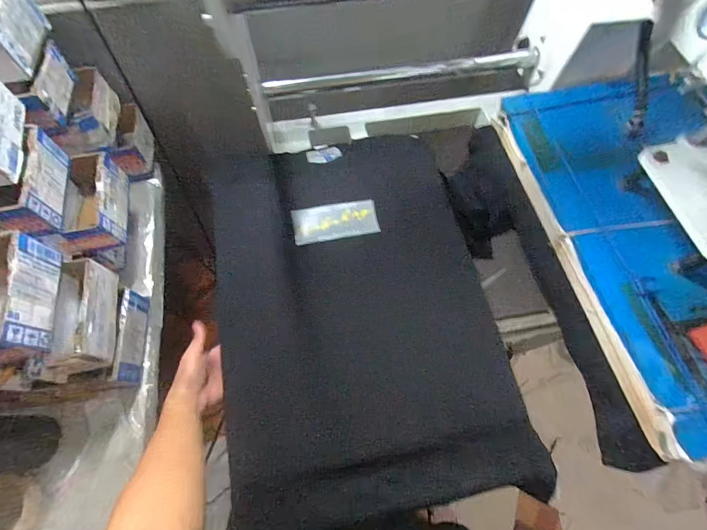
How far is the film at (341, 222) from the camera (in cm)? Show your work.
Edge pixels: (292, 228), (376, 214)
Physical size ~ 14.4 cm
Apparent size = sqrt((376 - 292)**2 + (228 - 214)**2) = 85 px
Focal length ~ 340 px
Distance = focal length * physical size / apparent size = 340 * 14.4 / 85 = 57.6 cm
